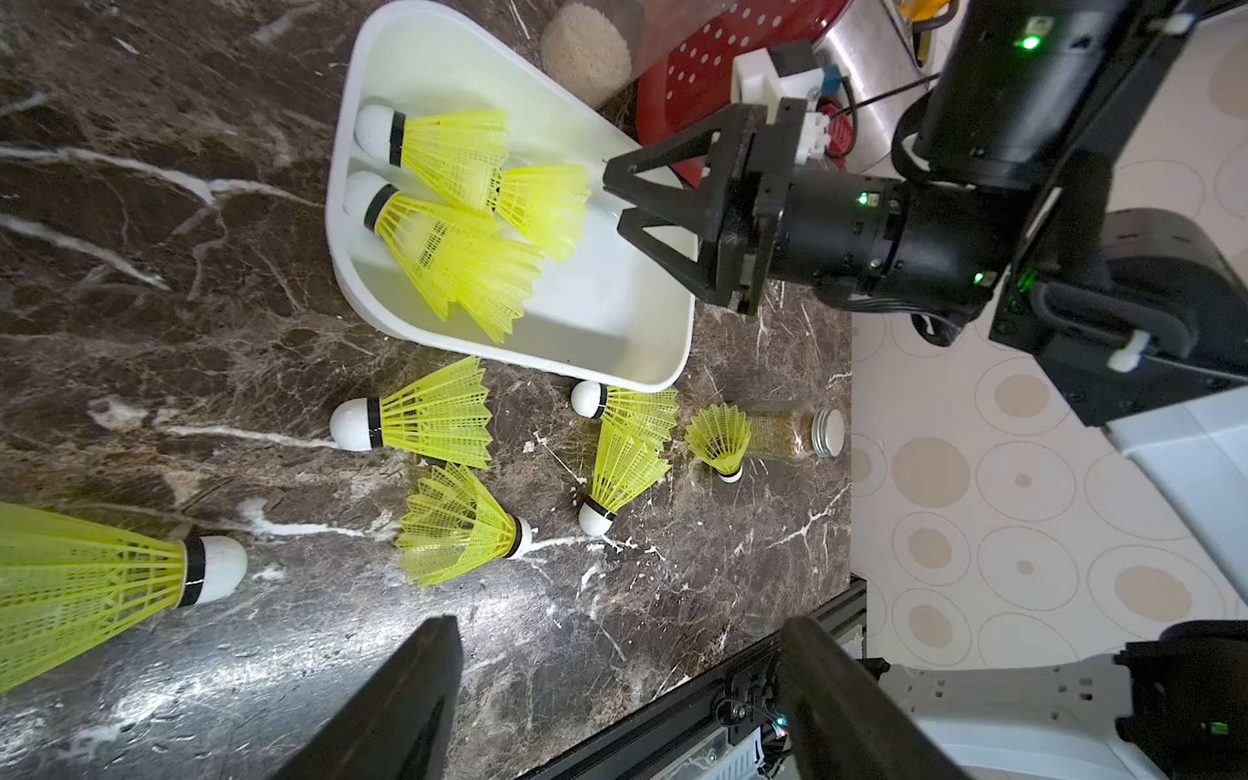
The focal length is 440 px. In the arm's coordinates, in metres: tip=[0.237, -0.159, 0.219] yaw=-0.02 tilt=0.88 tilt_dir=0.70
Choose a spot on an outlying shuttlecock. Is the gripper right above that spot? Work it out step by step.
Outlying shuttlecock: at (457, 529)
Spot straight below the gripper: (371, 501)
Error right in the image ~ 0.047 m
Error up in the image ~ -0.021 m
Image right, in the arm's axes = (cos(yaw), sin(yaw)) = (cos(-0.02), sin(-0.02)) = (1.000, -0.020)
Image up, in the arm's axes = (-sin(yaw), cos(yaw)) = (0.020, 1.000)
Move = error right * image right + error up * image up = 0.047 * (1.000, -0.020) + (-0.021) * (0.020, 1.000) = (0.047, -0.022) m
Target = tip + move = (0.237, -0.159) + (0.047, -0.022) = (0.284, -0.181) m
Distance to move = sqrt(0.047**2 + (-0.022)**2) = 0.052 m
Lined up (within 0.02 m)? 0.052 >= 0.02, so no
